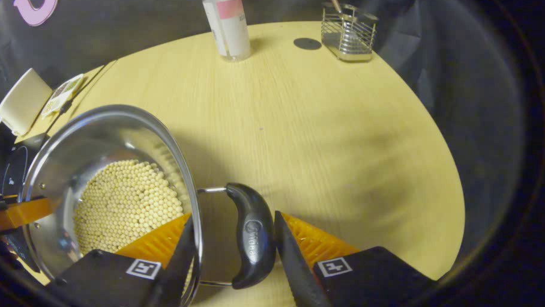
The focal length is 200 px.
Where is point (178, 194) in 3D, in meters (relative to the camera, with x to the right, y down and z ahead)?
(-0.096, 0.052, 0.181)

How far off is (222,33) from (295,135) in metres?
0.213

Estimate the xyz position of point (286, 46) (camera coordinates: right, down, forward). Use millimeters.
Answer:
(35, -227, 315)

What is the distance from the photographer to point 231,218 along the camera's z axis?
175 millimetres

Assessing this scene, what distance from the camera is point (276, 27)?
361 millimetres

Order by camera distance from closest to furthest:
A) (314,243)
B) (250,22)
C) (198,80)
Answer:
1. (314,243)
2. (198,80)
3. (250,22)

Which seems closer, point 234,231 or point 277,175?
point 234,231

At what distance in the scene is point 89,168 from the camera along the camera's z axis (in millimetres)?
176

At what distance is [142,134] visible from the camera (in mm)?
159

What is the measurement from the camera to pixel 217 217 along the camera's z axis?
174 millimetres

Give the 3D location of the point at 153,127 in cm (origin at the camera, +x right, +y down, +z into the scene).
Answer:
(-9.6, -2.3, 13.5)

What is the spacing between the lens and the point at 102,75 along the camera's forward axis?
1.034 feet

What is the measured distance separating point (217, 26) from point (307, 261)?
330mm

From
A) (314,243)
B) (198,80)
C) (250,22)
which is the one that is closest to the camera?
(314,243)

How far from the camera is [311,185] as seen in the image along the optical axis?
0.192m

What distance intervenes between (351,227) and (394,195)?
0.067 meters

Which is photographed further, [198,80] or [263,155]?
[198,80]

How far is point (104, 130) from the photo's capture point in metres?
0.155

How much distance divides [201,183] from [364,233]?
0.182 metres

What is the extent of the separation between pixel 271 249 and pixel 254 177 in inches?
3.90

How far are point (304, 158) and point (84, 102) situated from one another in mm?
480

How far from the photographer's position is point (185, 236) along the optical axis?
10.1 centimetres

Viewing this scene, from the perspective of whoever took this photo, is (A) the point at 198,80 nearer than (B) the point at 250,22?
Yes
